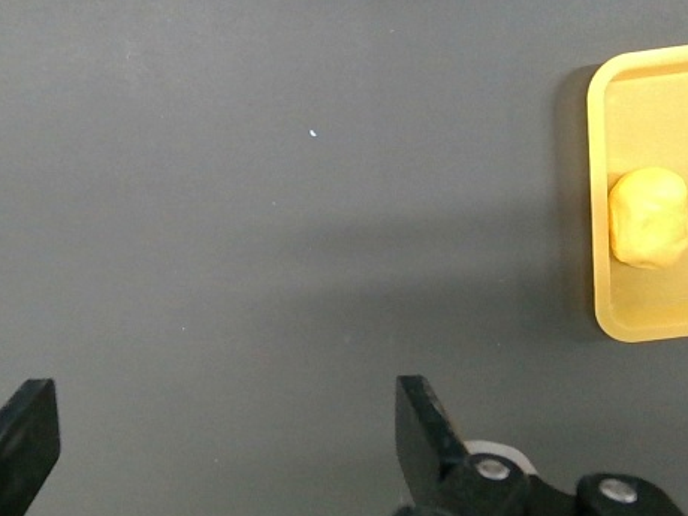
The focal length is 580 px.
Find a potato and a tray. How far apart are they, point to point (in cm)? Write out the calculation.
Potato: at (649, 216), depth ≈ 49.3 cm
Tray: at (600, 263), depth ≈ 52.3 cm
Offset in the image plane ≈ 5.1 cm
Depth offset = 52.3 − 49.3 = 3.0 cm
Distance = √(offset in the image plane² + depth offset²) = √(5.1² + 3.0²) = 5.9 cm
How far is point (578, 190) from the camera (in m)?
0.538
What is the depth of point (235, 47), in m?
0.519
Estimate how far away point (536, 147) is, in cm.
53.1
